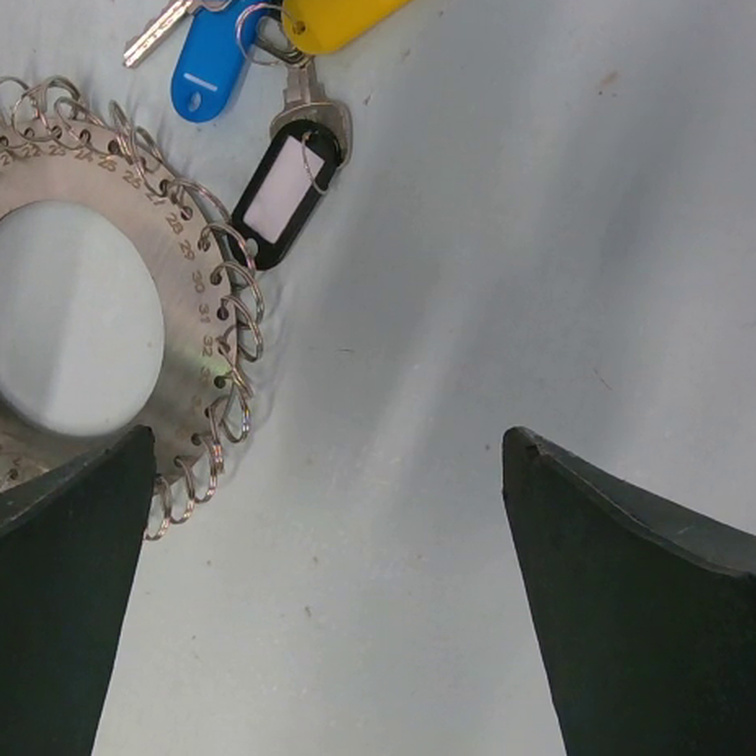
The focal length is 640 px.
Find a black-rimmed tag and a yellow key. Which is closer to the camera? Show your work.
Black-rimmed tag: at (281, 196), depth ~ 19.7 cm
Yellow key: at (332, 5), depth ~ 17.4 cm
Comparison: 17.4 < 19.7
Closer to the camera: yellow key
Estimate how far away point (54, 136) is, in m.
0.21
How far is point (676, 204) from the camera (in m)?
0.17
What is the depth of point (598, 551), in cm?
9.6
